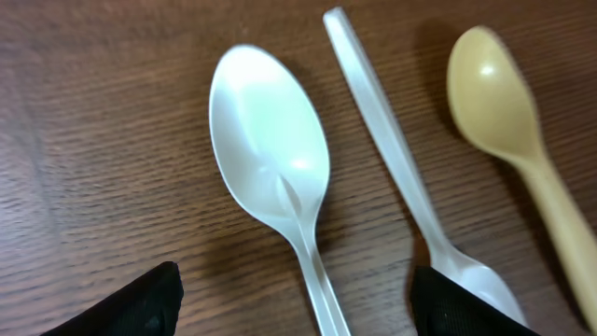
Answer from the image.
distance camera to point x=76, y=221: 10.2 cm
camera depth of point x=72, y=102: 10.0 cm
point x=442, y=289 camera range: 7.5 cm
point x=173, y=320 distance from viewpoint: 8.9 cm
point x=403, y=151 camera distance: 12.0 cm
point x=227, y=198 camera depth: 11.1 cm
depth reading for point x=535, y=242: 13.5 cm
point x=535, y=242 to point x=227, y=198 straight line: 13.7 cm
